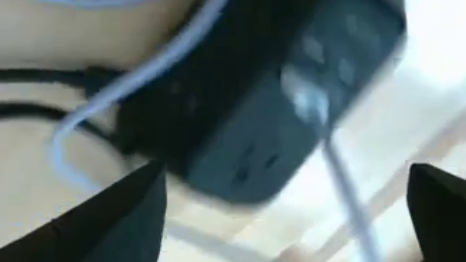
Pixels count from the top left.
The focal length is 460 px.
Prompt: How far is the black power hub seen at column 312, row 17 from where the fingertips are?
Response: Distance is 84 millimeters.

